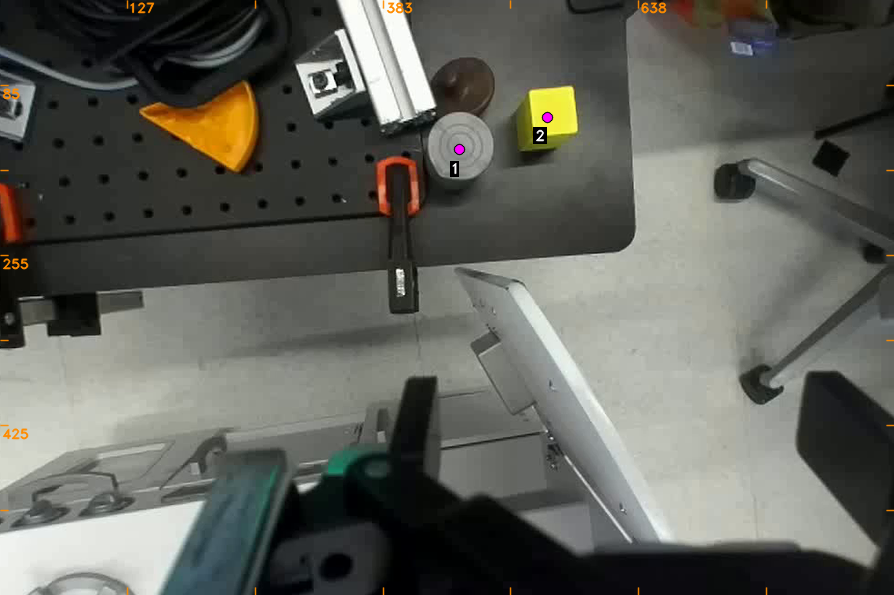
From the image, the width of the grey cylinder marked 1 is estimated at 4.3 centimeters.
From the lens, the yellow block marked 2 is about 43.9 centimeters away.
